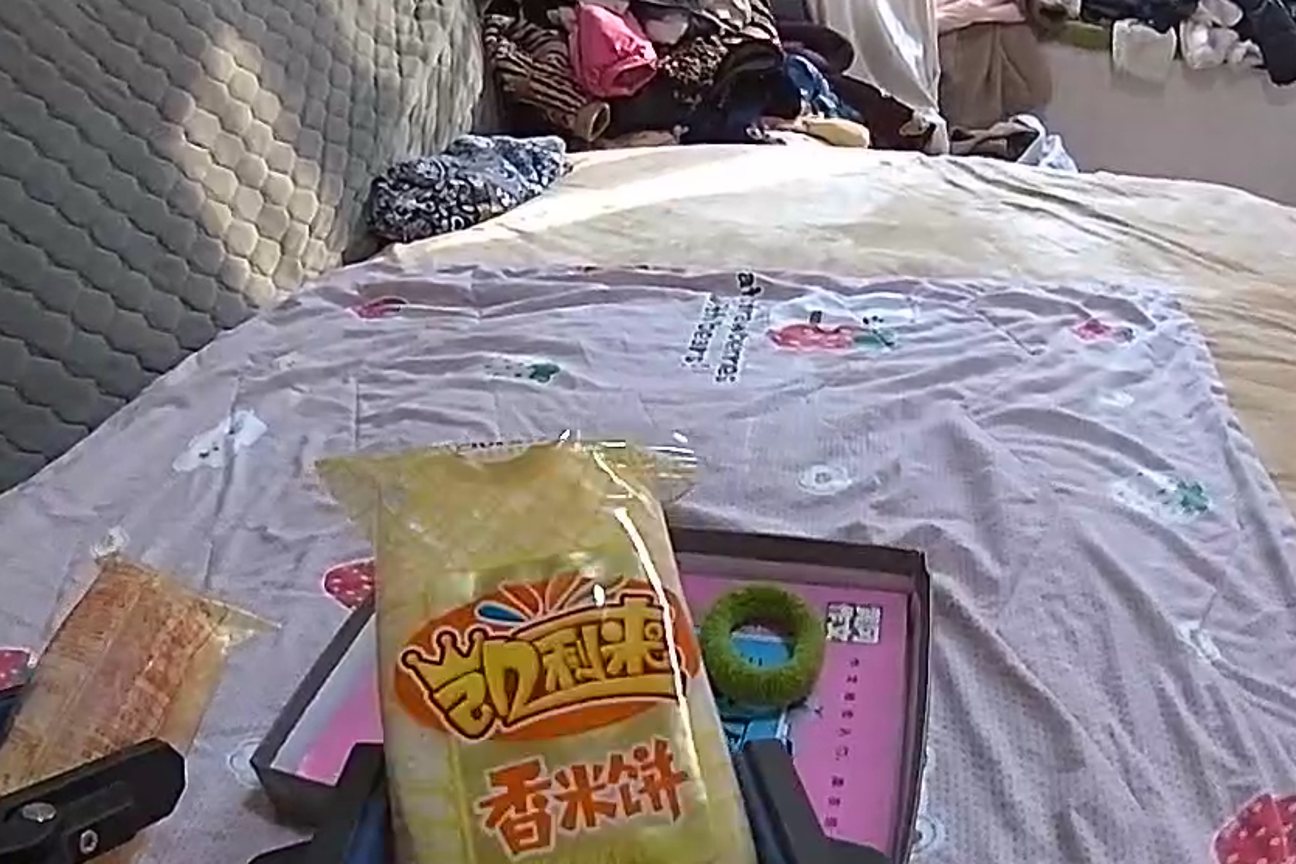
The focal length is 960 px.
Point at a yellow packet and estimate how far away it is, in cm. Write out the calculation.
Position in the image: (568, 819)
Edge pixels: (390, 794), (730, 767)
Size in pixels = √((730 - 390)² + (794 - 767)²) = 341 px
Physical size ≈ 3.8 cm
Distance = focal length × physical size / size in pixels = 960 × 3.8 / 341 = 10.7 cm
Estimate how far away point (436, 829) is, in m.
0.100
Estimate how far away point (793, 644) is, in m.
0.493
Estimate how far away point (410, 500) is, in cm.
12.2
